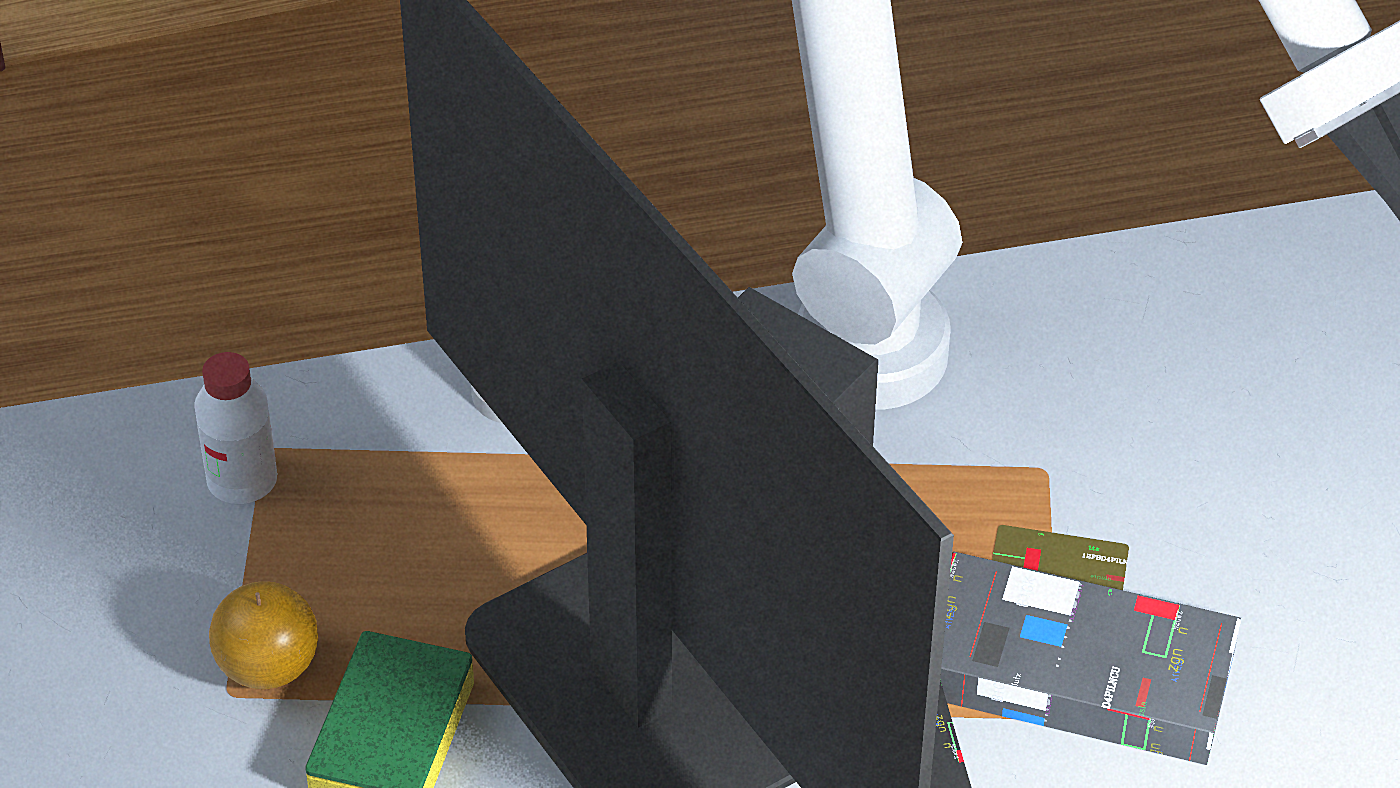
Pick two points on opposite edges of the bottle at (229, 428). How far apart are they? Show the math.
True size ≈ 4.6 cm
Opposite edges: (199, 433), (270, 422)
Size in pixels = √((270 − 199)² + (433 − 422)²) = 72 px
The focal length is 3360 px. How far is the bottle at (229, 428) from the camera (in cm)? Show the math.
Distance from the camera = focal length × true size ÷ size in pixels = 3360 × 4.6 ÷ 72 = 214.7 cm
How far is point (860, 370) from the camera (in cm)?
217.3
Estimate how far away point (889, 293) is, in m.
2.18
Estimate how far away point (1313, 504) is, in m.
2.21
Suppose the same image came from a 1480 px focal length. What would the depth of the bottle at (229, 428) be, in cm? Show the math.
Distance from the camera = focal length × true size ÷ size in pixels = 1480 × 4.6 ÷ 72 = 94.6 cm
